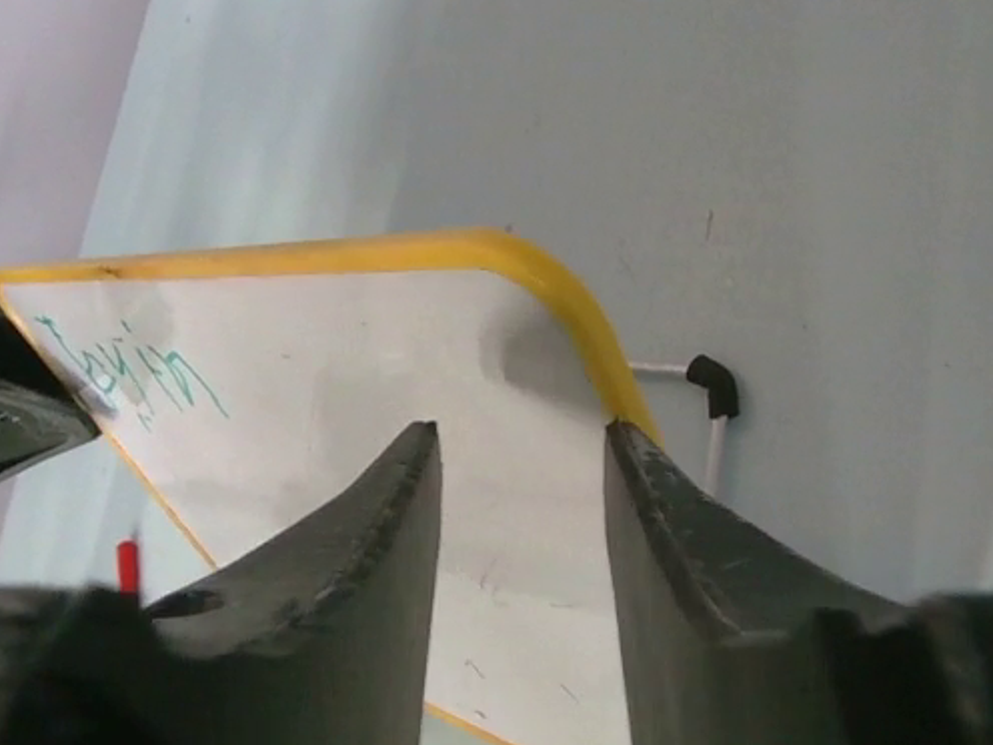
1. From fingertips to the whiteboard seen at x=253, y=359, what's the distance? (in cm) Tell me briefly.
approx 10.1 cm
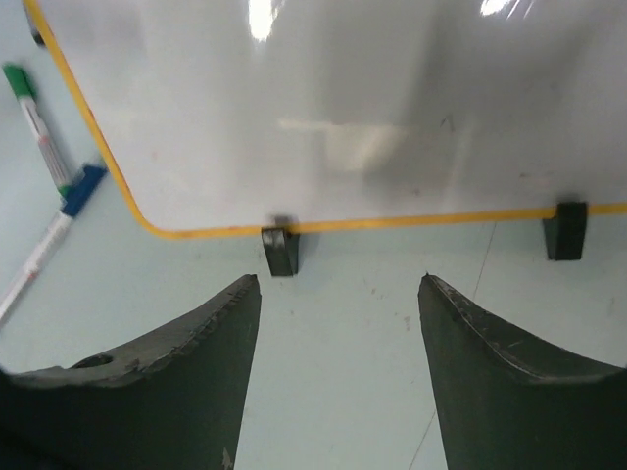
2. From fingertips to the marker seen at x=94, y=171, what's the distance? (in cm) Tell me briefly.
approx 23.8 cm
